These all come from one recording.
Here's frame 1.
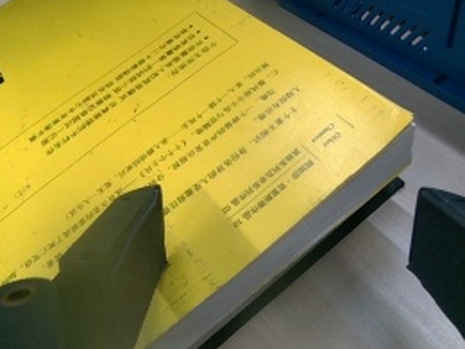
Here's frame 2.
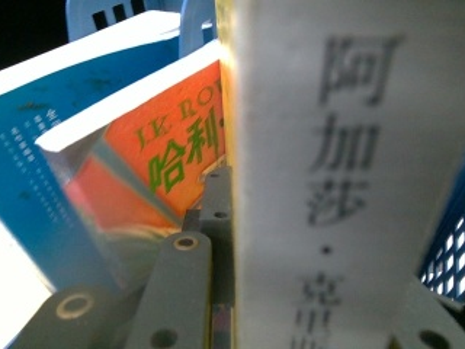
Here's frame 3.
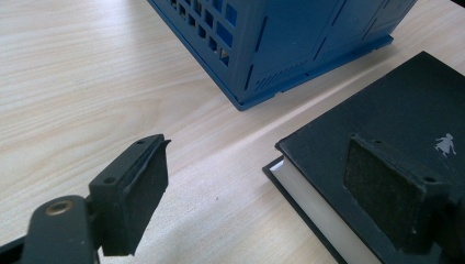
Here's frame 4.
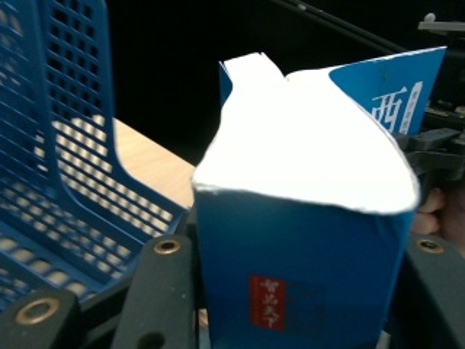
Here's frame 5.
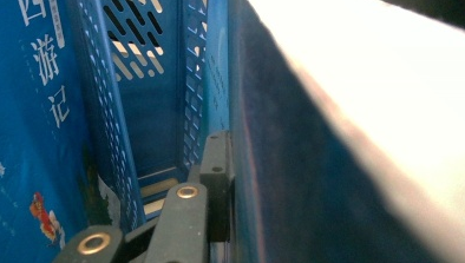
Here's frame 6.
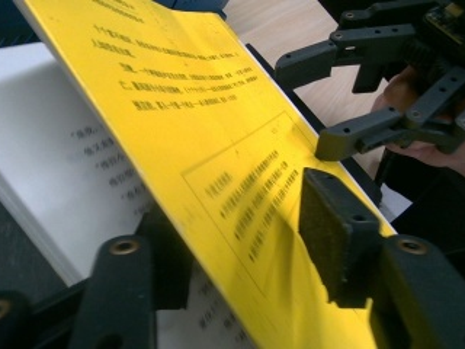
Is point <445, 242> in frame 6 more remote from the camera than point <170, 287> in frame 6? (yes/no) Yes
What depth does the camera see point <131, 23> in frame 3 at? 24.3 cm
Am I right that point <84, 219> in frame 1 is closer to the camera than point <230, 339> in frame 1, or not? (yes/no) Yes
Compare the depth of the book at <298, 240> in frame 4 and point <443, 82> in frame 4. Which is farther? Point <443, 82> in frame 4
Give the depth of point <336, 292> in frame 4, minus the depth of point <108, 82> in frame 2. -11.3 cm
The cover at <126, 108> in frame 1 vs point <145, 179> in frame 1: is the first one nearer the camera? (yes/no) No
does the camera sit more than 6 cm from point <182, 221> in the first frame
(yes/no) Yes
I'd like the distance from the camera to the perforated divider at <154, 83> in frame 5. 26.0 cm
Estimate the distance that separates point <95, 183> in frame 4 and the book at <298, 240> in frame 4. 40.9 cm
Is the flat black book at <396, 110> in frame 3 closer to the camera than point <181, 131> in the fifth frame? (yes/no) Yes
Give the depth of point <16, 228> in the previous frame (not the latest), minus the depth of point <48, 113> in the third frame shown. -8.5 cm
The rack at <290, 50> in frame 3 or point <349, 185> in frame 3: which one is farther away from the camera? The rack at <290, 50> in frame 3
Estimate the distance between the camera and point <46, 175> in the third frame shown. 14.7 cm
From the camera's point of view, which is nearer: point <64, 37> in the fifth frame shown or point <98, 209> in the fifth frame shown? Point <64, 37> in the fifth frame shown
